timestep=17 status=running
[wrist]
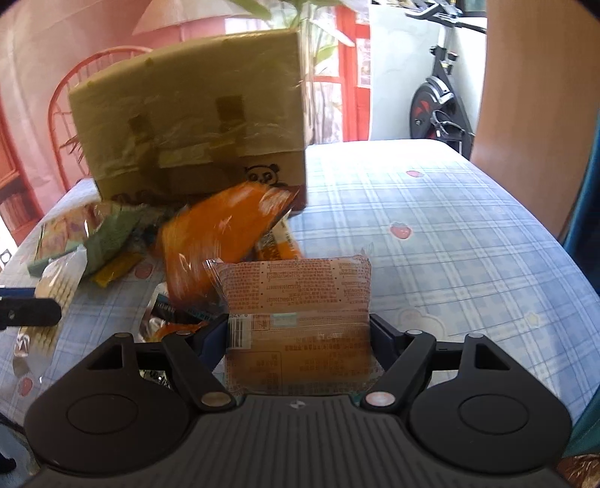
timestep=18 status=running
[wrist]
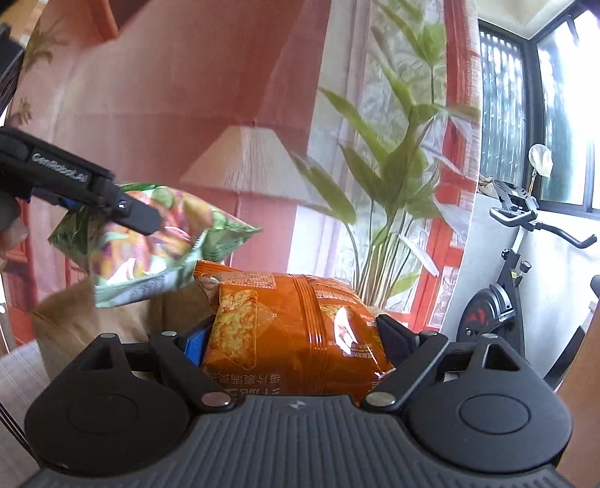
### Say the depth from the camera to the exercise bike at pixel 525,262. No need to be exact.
I'd say 34 inches.

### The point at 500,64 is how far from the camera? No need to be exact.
Roughly 49 inches from the viewpoint.

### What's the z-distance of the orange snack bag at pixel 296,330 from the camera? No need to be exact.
Its depth is about 4 inches.

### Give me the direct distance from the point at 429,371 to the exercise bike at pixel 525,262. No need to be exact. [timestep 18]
approx 47 inches

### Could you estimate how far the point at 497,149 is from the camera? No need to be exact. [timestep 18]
Roughly 55 inches.

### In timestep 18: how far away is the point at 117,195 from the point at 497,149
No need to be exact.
About 78 inches apart.

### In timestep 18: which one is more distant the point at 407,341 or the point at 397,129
Looks like the point at 397,129.

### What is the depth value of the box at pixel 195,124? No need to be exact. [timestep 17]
I'd say 10 inches.

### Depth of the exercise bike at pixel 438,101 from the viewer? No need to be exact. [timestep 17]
Maybe 42 inches.

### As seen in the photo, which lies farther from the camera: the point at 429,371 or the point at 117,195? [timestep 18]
It's the point at 117,195.

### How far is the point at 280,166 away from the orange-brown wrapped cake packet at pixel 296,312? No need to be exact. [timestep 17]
9 inches or so.

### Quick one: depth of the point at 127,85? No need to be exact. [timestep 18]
It's roughly 16 inches from the lens.

